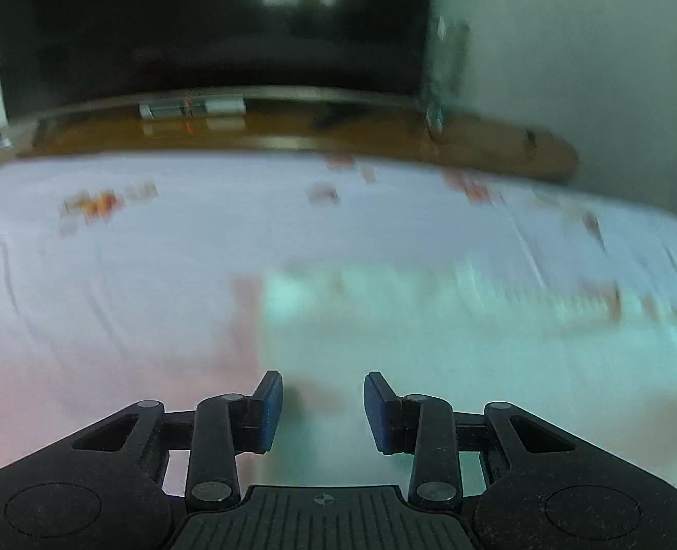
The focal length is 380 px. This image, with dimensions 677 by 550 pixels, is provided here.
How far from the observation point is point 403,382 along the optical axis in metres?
0.197

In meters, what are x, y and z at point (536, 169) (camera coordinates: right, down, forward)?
(0.438, -0.235, 0.745)

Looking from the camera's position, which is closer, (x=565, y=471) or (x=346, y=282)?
(x=565, y=471)

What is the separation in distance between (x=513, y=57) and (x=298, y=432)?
1146 mm

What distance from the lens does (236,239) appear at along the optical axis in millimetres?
293

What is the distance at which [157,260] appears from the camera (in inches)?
10.40

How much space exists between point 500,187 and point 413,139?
40.3 cm

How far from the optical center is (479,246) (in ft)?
1.039

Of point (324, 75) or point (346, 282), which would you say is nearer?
point (346, 282)

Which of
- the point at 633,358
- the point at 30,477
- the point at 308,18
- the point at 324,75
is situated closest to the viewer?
the point at 30,477

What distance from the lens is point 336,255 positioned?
0.945 feet

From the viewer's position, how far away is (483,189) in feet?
1.325

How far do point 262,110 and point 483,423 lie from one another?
0.899 metres

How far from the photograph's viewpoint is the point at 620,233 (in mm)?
374

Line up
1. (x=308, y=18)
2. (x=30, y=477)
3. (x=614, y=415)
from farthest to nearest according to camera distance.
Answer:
(x=308, y=18), (x=614, y=415), (x=30, y=477)

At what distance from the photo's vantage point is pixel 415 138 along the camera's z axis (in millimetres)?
774

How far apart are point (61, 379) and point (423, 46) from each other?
84.1cm

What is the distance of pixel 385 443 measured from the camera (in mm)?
102

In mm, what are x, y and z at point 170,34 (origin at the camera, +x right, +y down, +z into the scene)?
(-378, -558, 692)

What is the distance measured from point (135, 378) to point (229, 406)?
12.1 centimetres

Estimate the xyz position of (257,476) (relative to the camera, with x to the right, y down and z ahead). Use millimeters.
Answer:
(-35, 87, 147)

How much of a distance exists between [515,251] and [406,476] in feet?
0.773

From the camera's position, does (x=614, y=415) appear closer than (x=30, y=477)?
No
